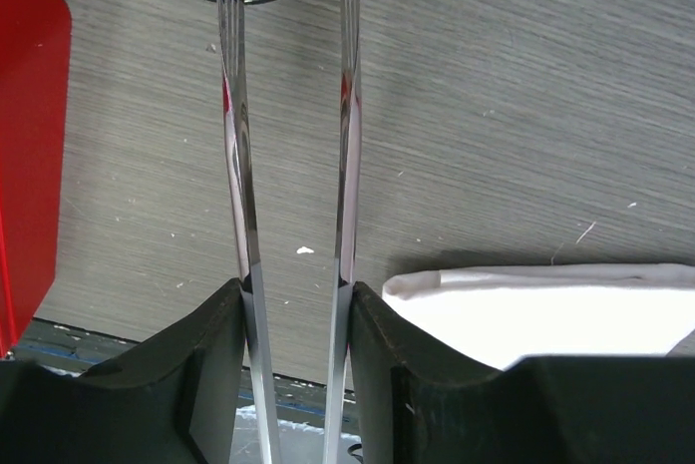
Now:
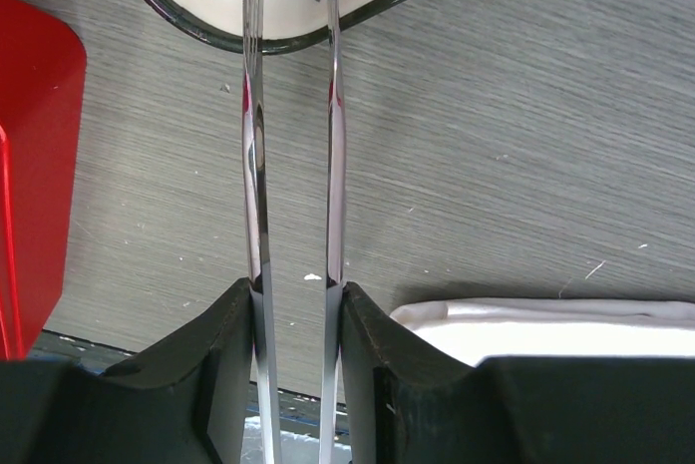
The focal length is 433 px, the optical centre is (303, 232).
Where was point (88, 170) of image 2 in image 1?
[76, 141]
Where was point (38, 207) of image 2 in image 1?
[26, 174]
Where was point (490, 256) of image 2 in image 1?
[481, 222]
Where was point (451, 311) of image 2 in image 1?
[443, 280]
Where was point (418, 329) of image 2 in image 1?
[410, 299]
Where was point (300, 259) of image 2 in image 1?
[292, 231]
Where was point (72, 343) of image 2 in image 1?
[66, 332]
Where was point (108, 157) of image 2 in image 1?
[96, 127]
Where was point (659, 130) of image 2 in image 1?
[643, 78]
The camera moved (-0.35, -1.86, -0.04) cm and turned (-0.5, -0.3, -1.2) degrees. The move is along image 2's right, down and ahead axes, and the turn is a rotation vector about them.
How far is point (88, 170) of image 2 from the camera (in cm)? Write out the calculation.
Same point in image 1: (76, 141)
Lens distortion: small
Without the rotation = (76, 141) rotated by (0.5, 0.3, 1.2) degrees = (80, 133)
Shift in y = 133 - 170 = -37 px
Pixels from centre = 133 - 232 = -99 px
Depth = (focal length * move down - pixels from centre * move ahead) / shift = (433 * (-1.86) - (-99) * (-0.04)) / (-37) = (-805.38 - 3.96) / (-37) = -809.34 / (-37) = 21.9 cm
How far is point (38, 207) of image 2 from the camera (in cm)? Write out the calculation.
Same point in image 1: (26, 174)
Lens distortion: small
Without the rotation = (26, 174) rotated by (0.5, 0.3, 1.2) degrees = (30, 165)
Shift in y = 165 - 207 = -42 px
Pixels from centre = 165 - 232 = -67 px
Depth = (focal length * move down - pixels from centre * move ahead) / shift = (433 * (-1.86) - (-67) * (-0.04)) / (-42) = (-805.38 - 2.68) / (-42) = -808.06 / (-42) = 19.2 cm
